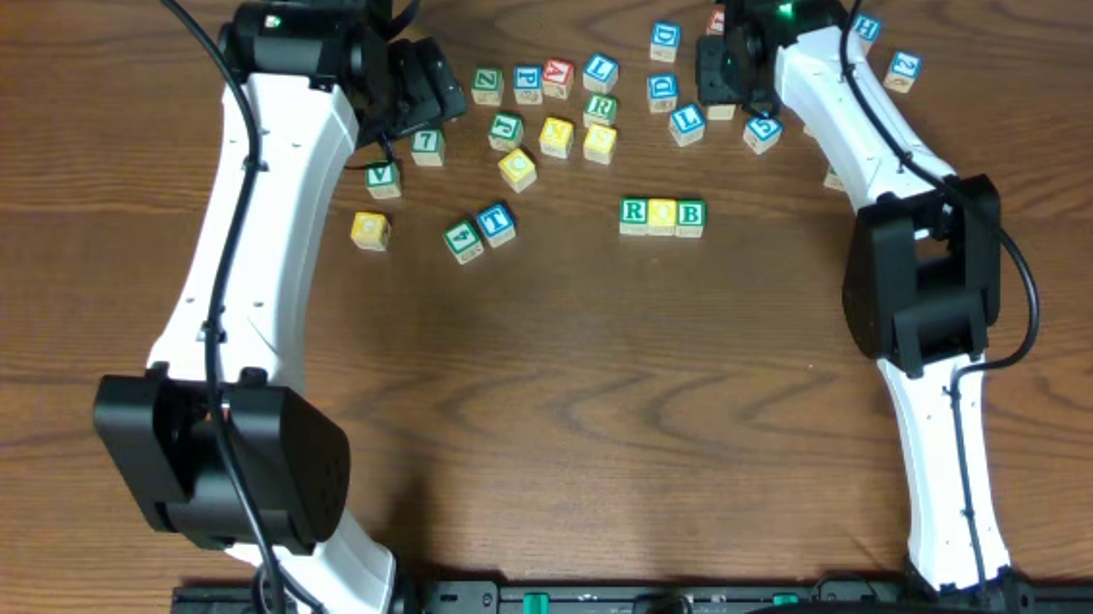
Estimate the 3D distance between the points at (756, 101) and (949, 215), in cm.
32.4
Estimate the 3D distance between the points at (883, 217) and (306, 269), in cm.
35.9
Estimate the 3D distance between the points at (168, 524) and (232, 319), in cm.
12.4
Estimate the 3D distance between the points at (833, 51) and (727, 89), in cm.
21.9
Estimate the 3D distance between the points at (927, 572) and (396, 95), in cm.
54.8
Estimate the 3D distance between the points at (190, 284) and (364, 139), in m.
0.268
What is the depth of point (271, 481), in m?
0.437
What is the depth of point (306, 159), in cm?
48.0
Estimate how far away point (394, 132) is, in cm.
69.3
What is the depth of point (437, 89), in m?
0.716
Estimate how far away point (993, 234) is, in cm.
58.8
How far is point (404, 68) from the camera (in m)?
0.693
